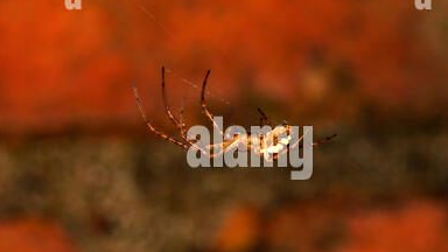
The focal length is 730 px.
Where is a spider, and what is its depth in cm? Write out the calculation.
Location: (236, 141)
Edges: (140, 111), (334, 137)
Size in pixels = sqrt((334 - 140)^2 + (137 - 111)^2) = 196 px
True size ≈ 2.4 cm
Distance = focal length * true size / size in pixels = 730 * 2.4 / 196 = 8.9 cm
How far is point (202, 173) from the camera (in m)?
0.078
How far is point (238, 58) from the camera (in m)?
0.077
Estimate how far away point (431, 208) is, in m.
0.076
